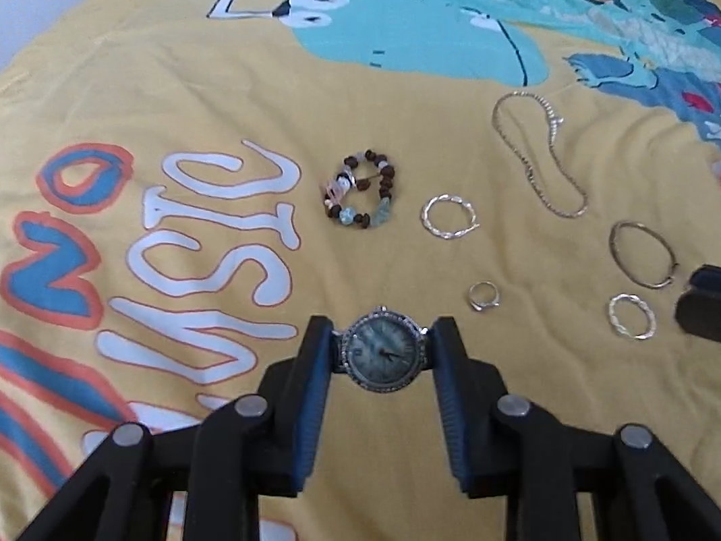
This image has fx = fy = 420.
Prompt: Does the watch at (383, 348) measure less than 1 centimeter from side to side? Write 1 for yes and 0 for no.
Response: 0

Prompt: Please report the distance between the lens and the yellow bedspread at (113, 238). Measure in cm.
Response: 24.5

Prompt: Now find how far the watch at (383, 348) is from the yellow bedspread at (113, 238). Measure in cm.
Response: 23.1

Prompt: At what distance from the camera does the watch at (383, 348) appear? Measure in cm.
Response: 11.2

